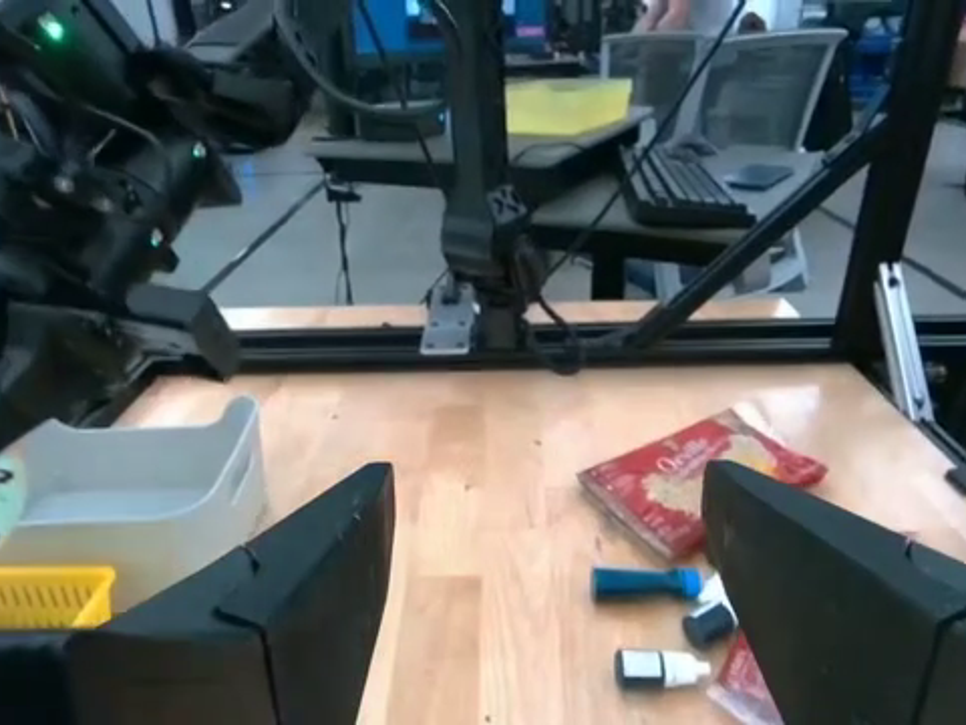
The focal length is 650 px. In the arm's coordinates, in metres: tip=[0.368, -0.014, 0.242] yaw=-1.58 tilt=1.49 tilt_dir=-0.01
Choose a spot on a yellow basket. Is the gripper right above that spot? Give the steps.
Yellow basket: at (9, 597)
Going straight down, the gripper lands: below the image
Gap right in the image ≈ -0.287 m
Gap up in the image ≈ 0.186 m
Image right, in the arm's axes = (cos(yaw), sin(yaw)) = (cos(-1.58), sin(-1.58)) = (-0.009, -1.000)
Image up, in the arm's axes = (-sin(yaw), cos(yaw)) = (1.000, -0.009)
Move = gap right × image right + gap up × image up = -0.287 × (-0.009, -1.000) + 0.186 × (1.000, -0.009) = (0.189, 0.285) m
Target = tip + move = (0.368, -0.014) + (0.189, 0.285) = (0.557, 0.271) m
Distance to move = √(0.189² + 0.285²) = 0.342 m
Lined up (within 0.02 m)? 0.342 ≥ 0.02, so no
